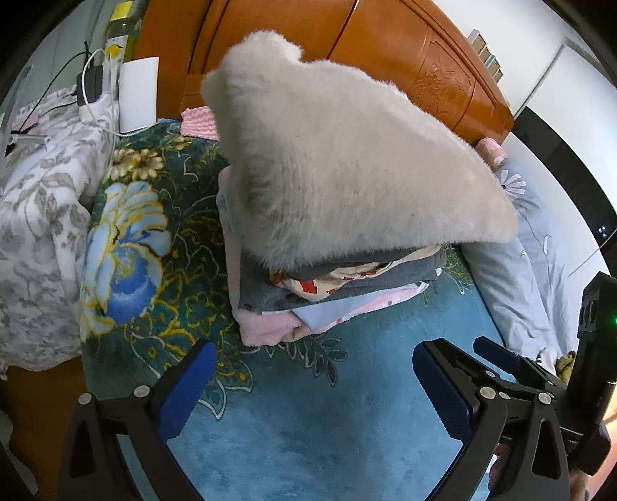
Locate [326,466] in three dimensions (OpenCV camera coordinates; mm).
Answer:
(12, 164, 148)

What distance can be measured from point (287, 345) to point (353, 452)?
0.395ft

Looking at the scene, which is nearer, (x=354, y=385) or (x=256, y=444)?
(x=256, y=444)

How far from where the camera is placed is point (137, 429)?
0.042m

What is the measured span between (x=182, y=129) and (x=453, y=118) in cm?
84.2

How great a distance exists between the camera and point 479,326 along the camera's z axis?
0.361m

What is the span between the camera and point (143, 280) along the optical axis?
0.194 meters

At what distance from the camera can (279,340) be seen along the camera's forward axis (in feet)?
0.694

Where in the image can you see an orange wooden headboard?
[386, 50]

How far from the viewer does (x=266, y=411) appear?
0.167 metres

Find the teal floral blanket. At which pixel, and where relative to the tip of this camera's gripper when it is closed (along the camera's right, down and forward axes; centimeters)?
[309,405], offset (-0.2, 8.3, 5.2)

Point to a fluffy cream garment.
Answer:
(339, 166)

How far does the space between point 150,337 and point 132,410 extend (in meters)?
0.150

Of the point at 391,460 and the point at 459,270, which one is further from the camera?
the point at 459,270

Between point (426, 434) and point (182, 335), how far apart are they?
278 millimetres

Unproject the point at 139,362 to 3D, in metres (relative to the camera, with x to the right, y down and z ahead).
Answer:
(-0.147, 0.079, 0.152)

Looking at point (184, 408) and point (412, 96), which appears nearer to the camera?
point (184, 408)

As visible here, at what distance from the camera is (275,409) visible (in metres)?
0.171

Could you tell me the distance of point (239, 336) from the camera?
20.6 cm

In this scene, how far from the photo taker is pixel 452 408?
0.203 ft

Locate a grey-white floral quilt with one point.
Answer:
(42,216)
